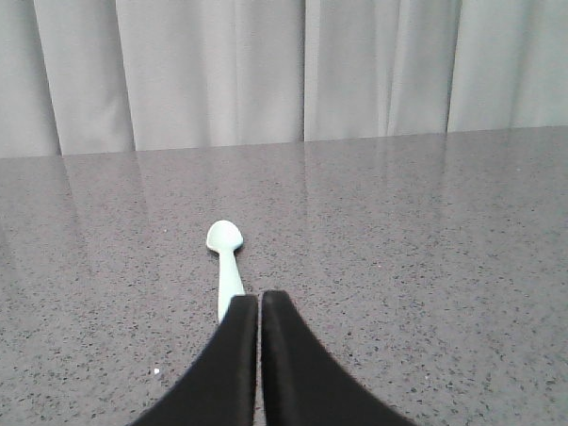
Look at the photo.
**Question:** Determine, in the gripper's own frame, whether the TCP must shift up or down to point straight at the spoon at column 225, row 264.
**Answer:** down

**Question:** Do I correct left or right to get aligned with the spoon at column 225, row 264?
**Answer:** left

